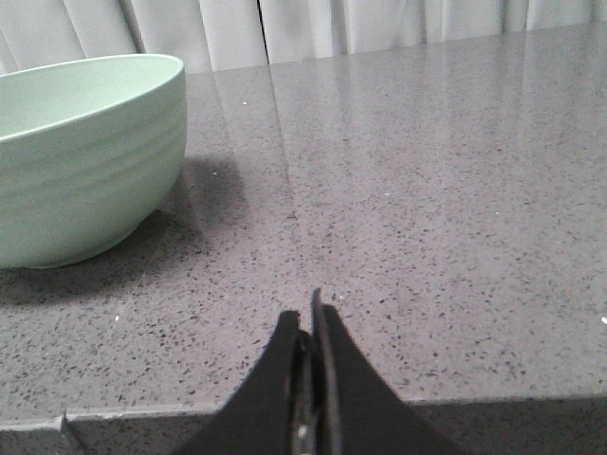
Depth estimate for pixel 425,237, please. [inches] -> About 10.4 inches
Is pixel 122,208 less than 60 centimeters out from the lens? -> Yes
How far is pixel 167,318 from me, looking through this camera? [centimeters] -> About 23.3 centimeters
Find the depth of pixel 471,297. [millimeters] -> About 217 millimeters
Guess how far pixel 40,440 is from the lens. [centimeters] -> About 19.1 centimeters
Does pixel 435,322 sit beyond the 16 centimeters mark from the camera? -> Yes
